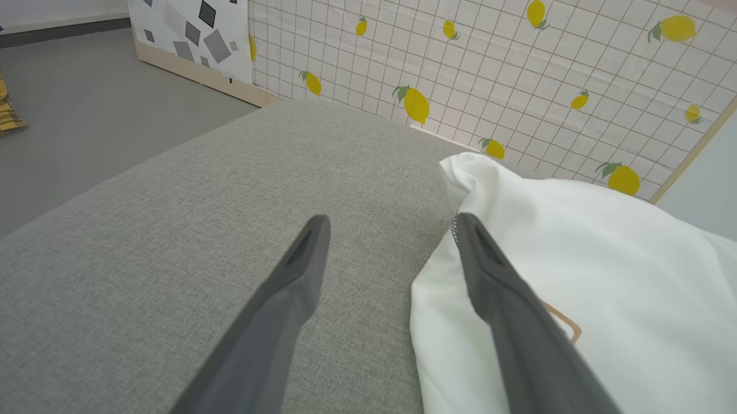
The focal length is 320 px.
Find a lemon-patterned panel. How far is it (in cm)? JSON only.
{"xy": [487, 57], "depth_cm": 78.0}
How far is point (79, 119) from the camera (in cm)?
90.6
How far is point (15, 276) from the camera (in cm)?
18.4
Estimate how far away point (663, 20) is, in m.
0.623
